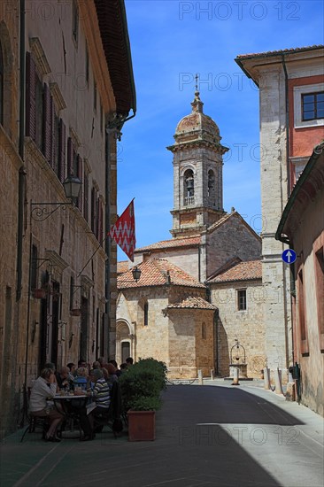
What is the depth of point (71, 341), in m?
17.453
